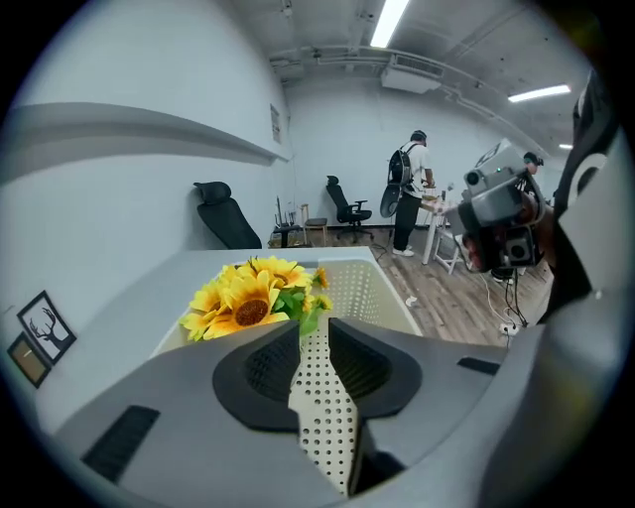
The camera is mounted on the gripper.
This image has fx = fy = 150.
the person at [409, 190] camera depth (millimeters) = 1568
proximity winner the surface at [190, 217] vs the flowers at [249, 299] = flowers at [249, 299]
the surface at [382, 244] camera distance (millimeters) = 2285
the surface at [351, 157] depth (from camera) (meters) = 2.413
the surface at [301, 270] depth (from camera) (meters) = 0.203
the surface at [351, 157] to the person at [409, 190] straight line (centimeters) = 136.0
